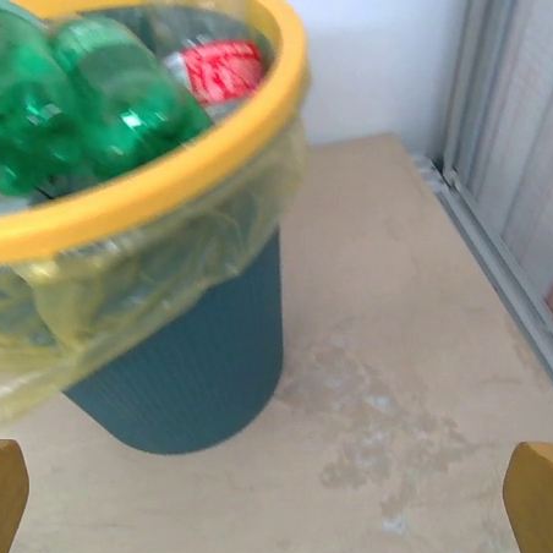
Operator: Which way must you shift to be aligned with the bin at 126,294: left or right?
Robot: left
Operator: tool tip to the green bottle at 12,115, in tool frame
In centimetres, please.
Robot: left: 10.9 / up: 4.7 / forward: 14.6
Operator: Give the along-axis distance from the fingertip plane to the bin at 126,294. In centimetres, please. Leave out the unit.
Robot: 12.9
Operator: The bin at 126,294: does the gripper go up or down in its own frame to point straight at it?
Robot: down
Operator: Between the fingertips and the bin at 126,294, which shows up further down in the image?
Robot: the fingertips
